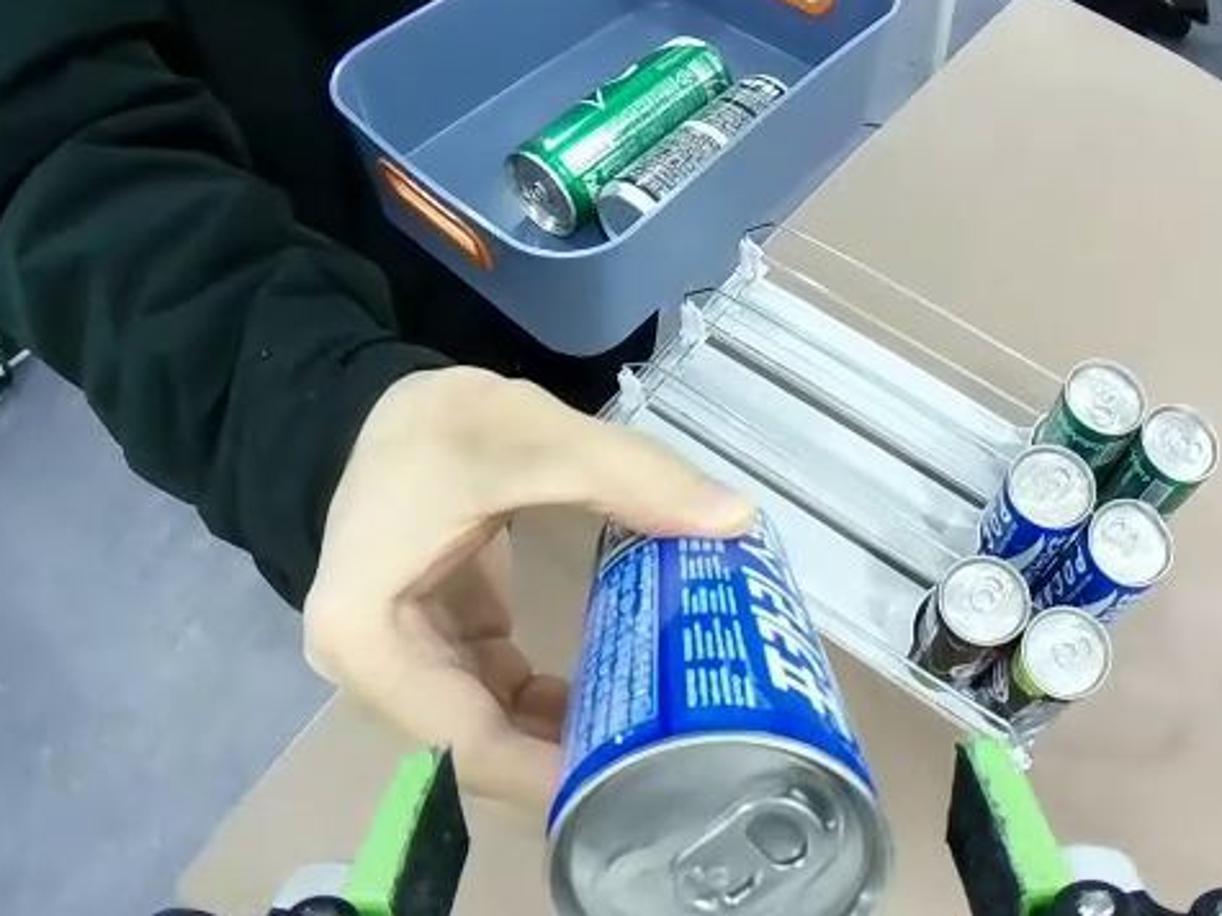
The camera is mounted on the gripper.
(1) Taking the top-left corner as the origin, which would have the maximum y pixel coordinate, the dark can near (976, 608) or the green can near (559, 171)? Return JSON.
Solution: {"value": "the dark can"}
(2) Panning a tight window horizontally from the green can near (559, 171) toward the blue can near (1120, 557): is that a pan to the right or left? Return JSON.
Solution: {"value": "right"}
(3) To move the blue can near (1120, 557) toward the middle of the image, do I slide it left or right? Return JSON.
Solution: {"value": "left"}
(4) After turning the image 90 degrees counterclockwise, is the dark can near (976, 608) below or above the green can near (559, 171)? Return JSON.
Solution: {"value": "above"}
